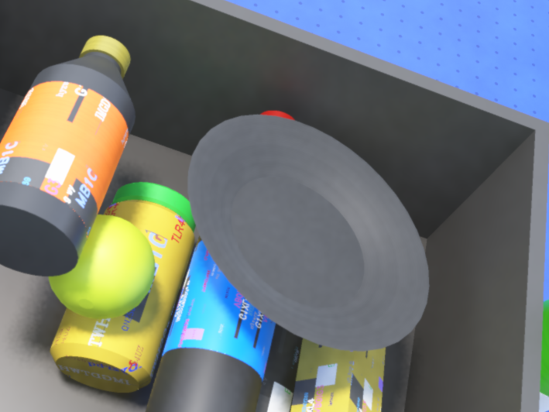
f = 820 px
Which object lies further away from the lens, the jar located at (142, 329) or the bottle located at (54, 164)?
the jar

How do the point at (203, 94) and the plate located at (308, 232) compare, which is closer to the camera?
the plate located at (308, 232)

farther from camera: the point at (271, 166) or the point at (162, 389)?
the point at (271, 166)

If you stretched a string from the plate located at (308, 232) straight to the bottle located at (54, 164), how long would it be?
16.4 cm

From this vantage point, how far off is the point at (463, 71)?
80.0 cm

